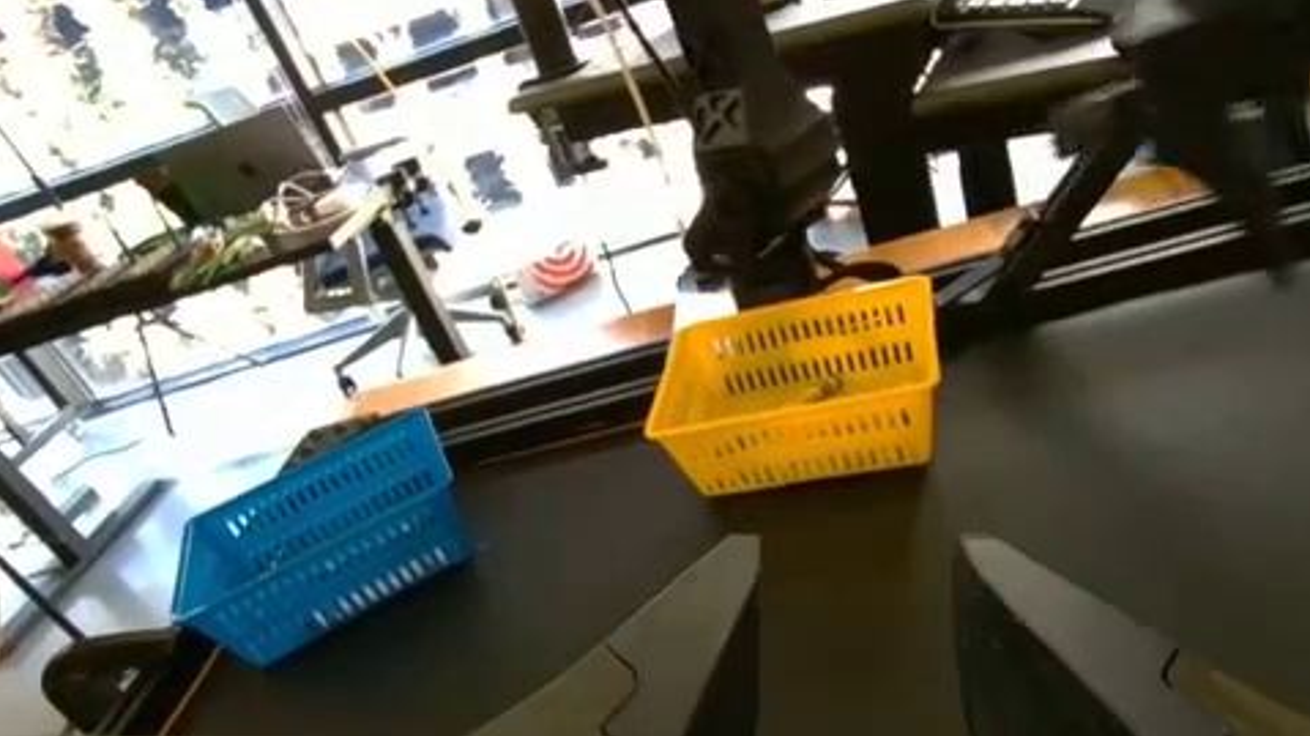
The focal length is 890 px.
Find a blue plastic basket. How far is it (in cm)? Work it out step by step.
Location: (324, 556)
Edges: (175, 619), (448, 482)
Size in pixels = √((448 - 175)² + (619 - 482)²) = 305 px
Physical size ≈ 15.3 cm
Distance = focal length · physical size / size in pixels = 890 · 15.3 / 305 = 44.6 cm
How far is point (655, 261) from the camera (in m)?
2.96
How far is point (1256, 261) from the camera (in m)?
0.53
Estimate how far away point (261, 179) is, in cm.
204.4
